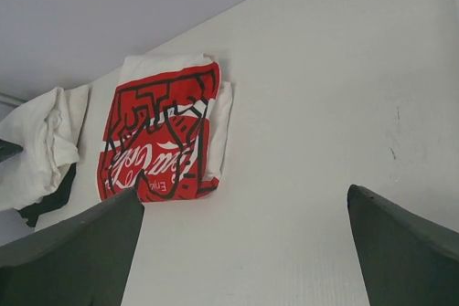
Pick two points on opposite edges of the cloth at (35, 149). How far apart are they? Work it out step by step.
Actual size ≈ 24.1 cm
Endpoints: (28, 205), (43, 94)
Size in the image = √((43 - 28)² + (205 - 94)²) = 112 px
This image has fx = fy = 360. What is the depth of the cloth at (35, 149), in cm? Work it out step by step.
Depth = focal length × actual size / size in the image = 360 × 24.1 / 112 = 77.5 cm
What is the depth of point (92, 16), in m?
0.599
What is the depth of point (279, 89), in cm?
47.2
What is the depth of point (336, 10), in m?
0.445
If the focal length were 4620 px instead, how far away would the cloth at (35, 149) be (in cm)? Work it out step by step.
Depth = focal length × actual size / size in the image = 4620 × 24.1 / 112 = 994.1 cm
